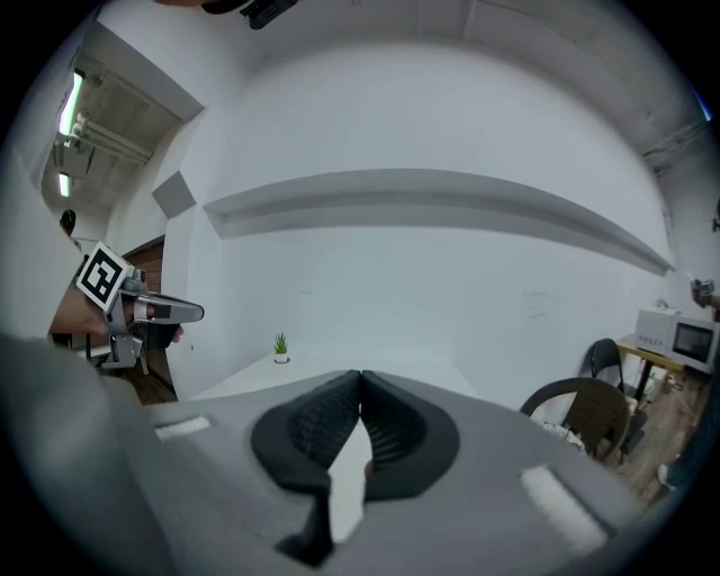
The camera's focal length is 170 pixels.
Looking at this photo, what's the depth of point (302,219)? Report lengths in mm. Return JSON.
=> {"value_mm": 732}
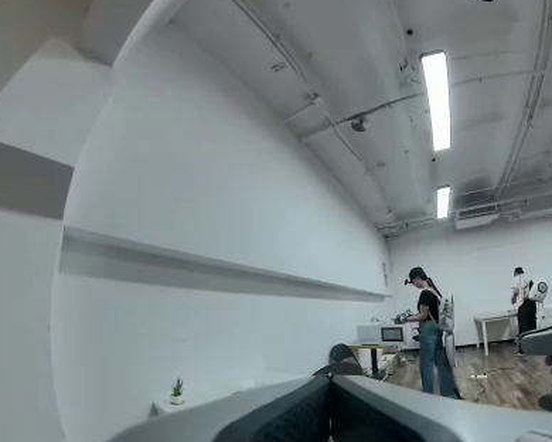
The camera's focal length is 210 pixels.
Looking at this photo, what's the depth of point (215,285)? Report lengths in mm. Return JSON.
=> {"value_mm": 1317}
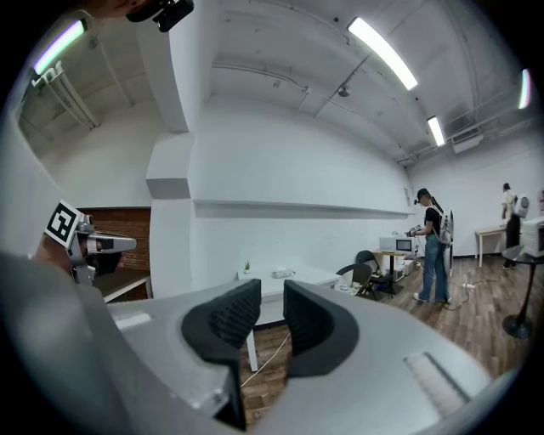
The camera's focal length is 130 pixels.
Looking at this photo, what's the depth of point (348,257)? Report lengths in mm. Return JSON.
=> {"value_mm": 1768}
